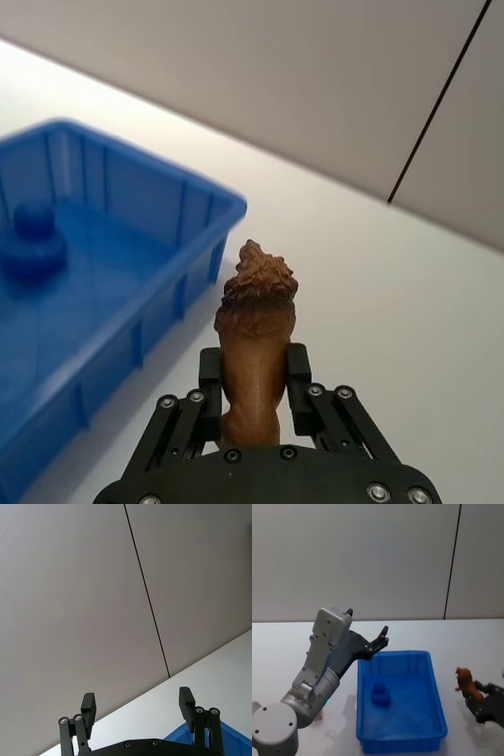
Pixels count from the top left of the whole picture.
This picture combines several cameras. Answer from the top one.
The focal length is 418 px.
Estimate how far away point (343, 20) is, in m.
0.417
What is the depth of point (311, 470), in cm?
10.6
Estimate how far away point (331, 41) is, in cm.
43.2
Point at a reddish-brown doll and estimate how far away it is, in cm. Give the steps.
Position in the image: (256, 308)
Endpoints: (218, 340), (286, 349)
Size in the image = √((286 - 218)² + (349 - 340)²) = 69 px
True size ≈ 2.6 cm
Depth = focal length · true size / size in the image = 418 · 2.6 / 69 = 15.8 cm
